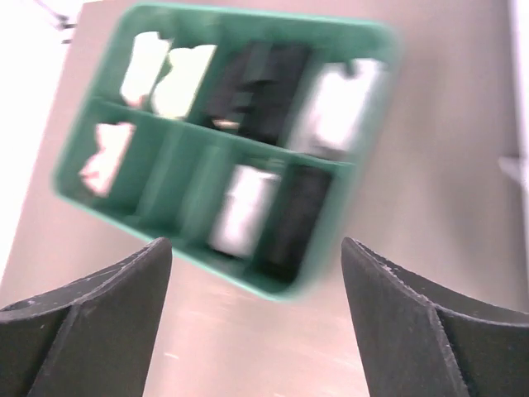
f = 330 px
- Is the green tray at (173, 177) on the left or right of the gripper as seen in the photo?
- left
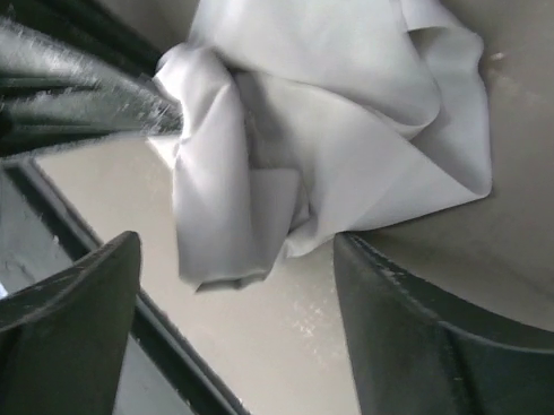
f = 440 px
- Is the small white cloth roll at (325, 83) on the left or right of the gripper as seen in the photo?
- right
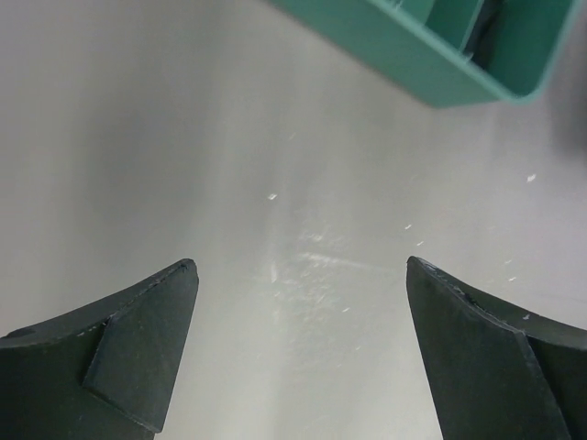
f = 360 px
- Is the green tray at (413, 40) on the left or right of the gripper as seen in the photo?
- right
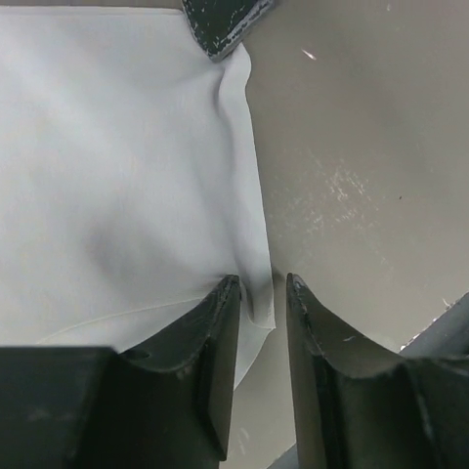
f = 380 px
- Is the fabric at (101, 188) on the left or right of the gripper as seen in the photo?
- left
